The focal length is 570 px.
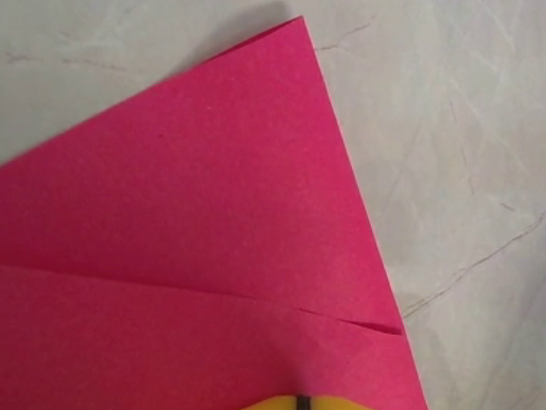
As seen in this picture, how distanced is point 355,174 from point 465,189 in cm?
3.4

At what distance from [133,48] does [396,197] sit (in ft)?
0.180

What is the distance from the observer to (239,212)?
78 mm

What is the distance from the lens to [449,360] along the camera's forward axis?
0.404 ft

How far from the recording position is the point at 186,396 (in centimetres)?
7.7

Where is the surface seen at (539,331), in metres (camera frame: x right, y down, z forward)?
(0.073, 0.035, 0.152)

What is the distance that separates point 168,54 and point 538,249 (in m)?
0.113

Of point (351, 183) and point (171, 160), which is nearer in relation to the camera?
point (171, 160)

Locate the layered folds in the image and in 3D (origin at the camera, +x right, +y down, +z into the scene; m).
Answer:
(136, 257), at (-0.016, 0.006, 0.070)

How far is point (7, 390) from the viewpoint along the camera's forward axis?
0.207ft

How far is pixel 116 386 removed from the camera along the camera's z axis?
71 mm

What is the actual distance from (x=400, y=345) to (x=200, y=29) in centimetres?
6.8

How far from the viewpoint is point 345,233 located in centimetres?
9.2

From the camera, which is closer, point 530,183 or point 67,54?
point 67,54

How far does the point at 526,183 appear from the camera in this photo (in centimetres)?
13.3

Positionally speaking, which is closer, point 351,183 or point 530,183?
point 351,183

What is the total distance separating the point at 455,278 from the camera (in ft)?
0.392

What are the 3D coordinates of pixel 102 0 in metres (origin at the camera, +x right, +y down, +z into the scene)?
(-0.019, -0.023, 0.064)
